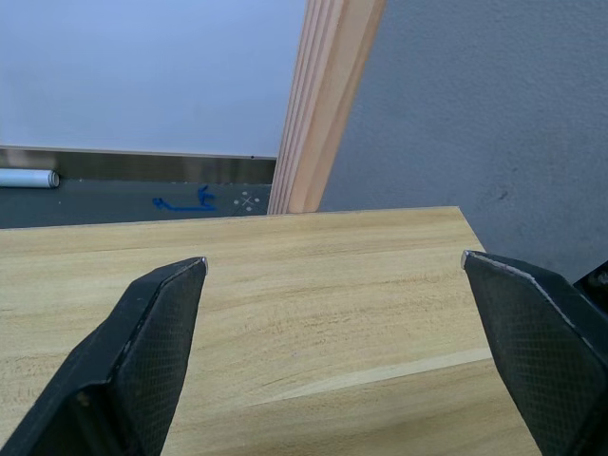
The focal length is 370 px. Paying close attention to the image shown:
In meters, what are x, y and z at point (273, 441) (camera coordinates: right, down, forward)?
(-0.011, 0.081, 0.137)

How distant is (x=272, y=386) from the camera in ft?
0.49

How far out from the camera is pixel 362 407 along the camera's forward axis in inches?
5.85

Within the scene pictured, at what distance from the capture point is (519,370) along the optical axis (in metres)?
0.08

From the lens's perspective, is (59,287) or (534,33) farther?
(534,33)

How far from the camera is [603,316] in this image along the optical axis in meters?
0.07

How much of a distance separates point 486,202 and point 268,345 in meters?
0.57

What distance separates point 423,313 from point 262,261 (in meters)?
0.08

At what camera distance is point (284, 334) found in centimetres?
16.5

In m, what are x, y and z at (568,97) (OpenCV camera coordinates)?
(0.335, -0.161, 0.463)

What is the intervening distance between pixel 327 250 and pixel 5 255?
164mm

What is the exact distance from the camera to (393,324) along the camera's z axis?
0.574ft

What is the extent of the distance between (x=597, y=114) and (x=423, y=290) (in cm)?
47.2

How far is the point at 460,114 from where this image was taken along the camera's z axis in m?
0.47

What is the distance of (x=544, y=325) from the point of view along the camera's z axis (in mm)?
70

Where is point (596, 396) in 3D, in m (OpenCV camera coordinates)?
(0.049, 0.029, 0.062)

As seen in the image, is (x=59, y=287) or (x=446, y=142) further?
(x=446, y=142)

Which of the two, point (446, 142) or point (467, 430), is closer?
point (467, 430)

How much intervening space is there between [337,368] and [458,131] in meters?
0.43

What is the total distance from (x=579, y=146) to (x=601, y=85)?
0.10 meters

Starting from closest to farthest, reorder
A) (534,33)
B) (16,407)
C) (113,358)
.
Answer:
(113,358)
(16,407)
(534,33)

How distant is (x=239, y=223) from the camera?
20.8cm

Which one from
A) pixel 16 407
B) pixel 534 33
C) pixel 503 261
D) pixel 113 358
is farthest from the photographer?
pixel 534 33
